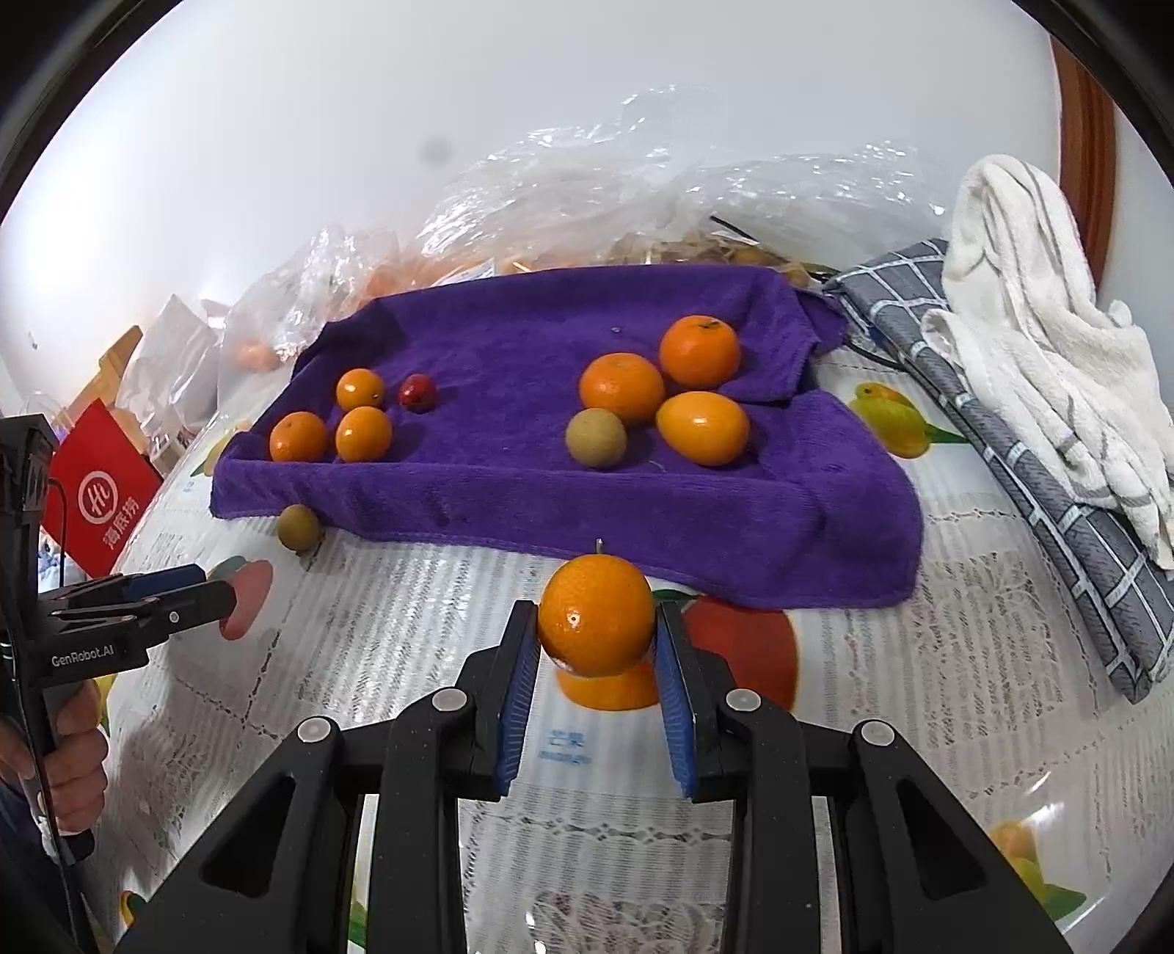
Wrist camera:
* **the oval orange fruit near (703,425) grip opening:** 40 mm
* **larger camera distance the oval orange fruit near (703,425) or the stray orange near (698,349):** the stray orange
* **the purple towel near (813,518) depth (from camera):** 136 mm
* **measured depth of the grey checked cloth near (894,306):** 219 mm
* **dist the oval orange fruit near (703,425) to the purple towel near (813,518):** 63 mm
